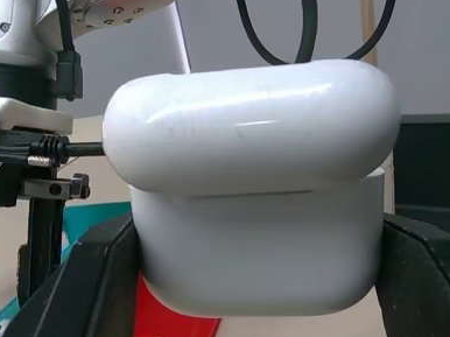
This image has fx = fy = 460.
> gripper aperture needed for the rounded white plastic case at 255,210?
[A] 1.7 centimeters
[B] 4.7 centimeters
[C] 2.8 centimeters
B
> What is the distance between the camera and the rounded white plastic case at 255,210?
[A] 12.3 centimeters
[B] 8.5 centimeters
B
